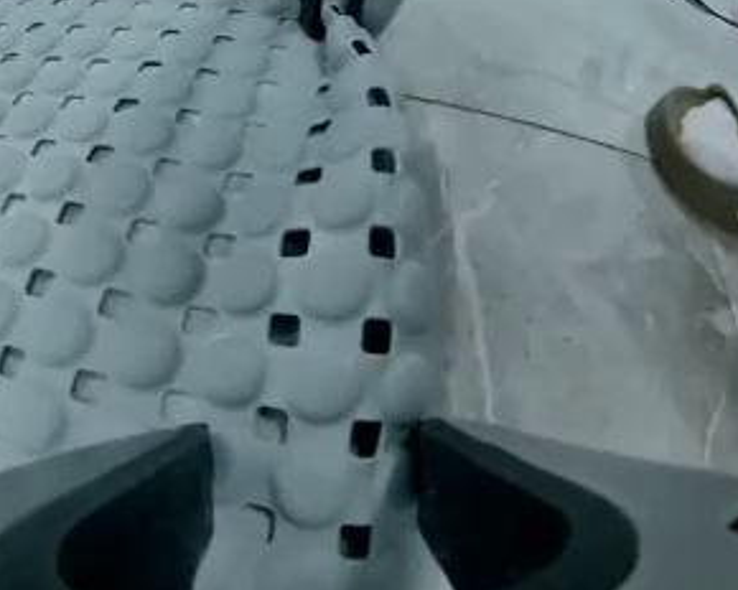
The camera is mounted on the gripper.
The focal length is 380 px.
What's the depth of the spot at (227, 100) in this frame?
Roughly 4.9 inches from the viewpoint.

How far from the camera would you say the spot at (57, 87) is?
It's roughly 4.3 inches from the lens.

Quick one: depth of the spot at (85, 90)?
Roughly 4.4 inches.

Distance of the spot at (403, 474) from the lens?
4.3 inches, roughly.

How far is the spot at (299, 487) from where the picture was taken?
Approximately 4.2 inches.

